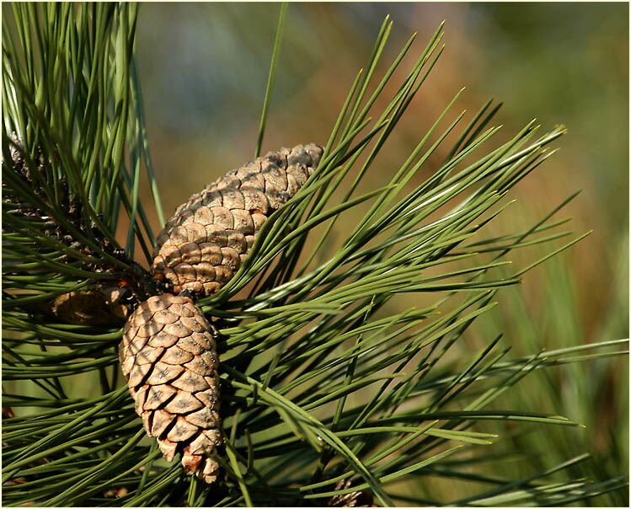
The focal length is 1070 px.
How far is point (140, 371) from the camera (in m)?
0.331
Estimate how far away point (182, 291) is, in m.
0.356
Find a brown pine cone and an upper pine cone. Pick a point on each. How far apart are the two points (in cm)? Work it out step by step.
Brown pine cone: pixel (174, 378), depth: about 33.2 cm
Upper pine cone: pixel (228, 219), depth: about 36.1 cm
Difference across the image: about 5.2 cm
Depth difference = 36.1 - 33.2 = 2.9 cm
Straight-line distance = sqrt(difference across the image^2 + depth difference^2) = sqrt(5.2^2 + 2.9^2) = 6.0 cm
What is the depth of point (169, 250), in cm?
35.9
